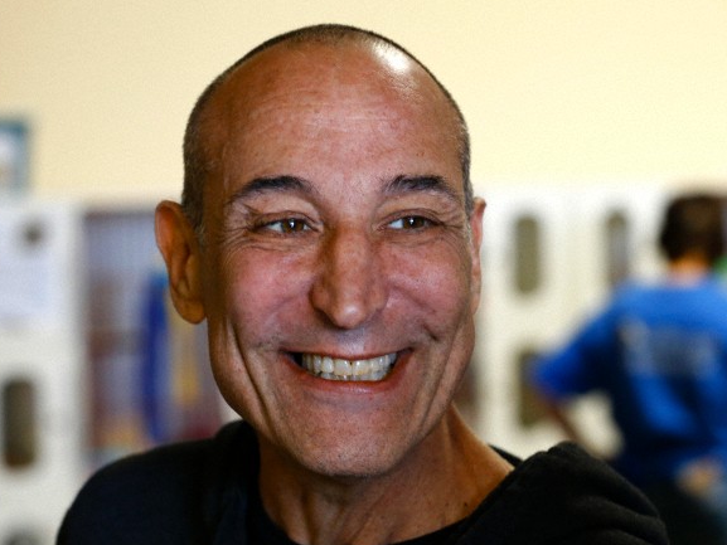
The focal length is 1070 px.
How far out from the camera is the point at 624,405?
2.95 meters

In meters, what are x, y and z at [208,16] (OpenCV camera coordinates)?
(-0.57, -0.94, 3.93)

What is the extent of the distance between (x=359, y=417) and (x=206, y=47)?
10.2 feet

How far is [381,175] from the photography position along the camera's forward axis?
3.32ft

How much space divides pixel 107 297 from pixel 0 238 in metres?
0.37

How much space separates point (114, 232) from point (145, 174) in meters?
0.60

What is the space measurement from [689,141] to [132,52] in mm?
2113

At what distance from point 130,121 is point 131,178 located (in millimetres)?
207

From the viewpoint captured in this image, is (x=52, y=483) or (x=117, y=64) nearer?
(x=52, y=483)

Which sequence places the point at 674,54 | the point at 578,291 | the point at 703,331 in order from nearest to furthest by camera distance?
the point at 703,331
the point at 578,291
the point at 674,54

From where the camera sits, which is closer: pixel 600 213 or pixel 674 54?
pixel 600 213

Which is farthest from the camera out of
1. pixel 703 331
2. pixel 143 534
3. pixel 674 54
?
pixel 674 54

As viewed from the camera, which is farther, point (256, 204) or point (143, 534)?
point (143, 534)

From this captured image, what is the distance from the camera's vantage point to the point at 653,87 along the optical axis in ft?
13.3

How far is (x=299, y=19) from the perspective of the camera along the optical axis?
396 cm

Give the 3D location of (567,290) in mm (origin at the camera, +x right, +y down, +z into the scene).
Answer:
(646, 56, 3390)

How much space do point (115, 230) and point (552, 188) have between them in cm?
138

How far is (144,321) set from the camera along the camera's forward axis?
323 cm

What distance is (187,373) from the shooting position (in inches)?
127

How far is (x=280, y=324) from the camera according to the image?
103cm

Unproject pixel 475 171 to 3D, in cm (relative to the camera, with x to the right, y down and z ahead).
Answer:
(42, -37, 398)

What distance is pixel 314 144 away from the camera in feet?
3.33

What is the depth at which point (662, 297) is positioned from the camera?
9.44ft
